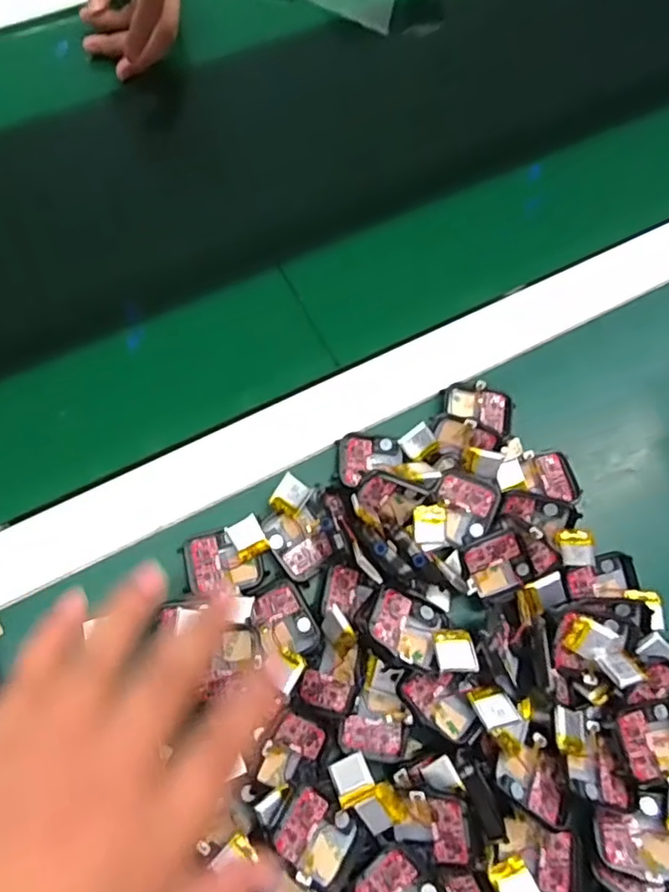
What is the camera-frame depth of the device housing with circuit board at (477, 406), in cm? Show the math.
Edges: (443, 392), (511, 422)
Physical size across the view ≈ 4.8 cm
Apparent size = √((511 − 443)² + (422 − 392)²) = 74 px
Focal length ≈ 600 px
Distance from the camera = focal length × physical size / apparent size = 600 × 4.8 / 74 = 38.9 cm
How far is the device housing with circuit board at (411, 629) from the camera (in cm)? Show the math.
Edges: (367, 620), (434, 646)
Physical size across the view ≈ 3.7 cm
Apparent size = √((434 − 367)² + (646 − 620)²) = 72 px
Distance from the camera = focal length × physical size / apparent size = 600 × 3.7 / 72 = 30.8 cm
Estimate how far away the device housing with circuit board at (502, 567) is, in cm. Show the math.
Edges: (467, 582), (528, 561)
Physical size across the view ≈ 3.7 cm
Apparent size = √((528 − 467)² + (582 − 561)²) = 65 px
Distance from the camera = focal length × physical size / apparent size = 600 × 3.7 / 65 = 34.2 cm
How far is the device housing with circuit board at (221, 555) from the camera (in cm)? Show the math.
Edges: (186, 580), (268, 547)
Physical size across the view ≈ 5.0 cm
Apparent size = √((268 − 186)² + (580 − 547)²) = 88 px
Distance from the camera = focal length × physical size / apparent size = 600 × 5.0 / 88 = 34.1 cm
